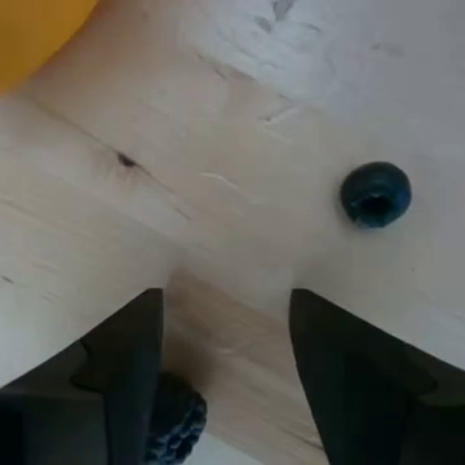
From the viewpoint of this photo, the small dark blue ball near x=375, y=193 is 9.7 cm away.
The side of the gripper that the small dark blue ball near x=375, y=193 is on is the right.
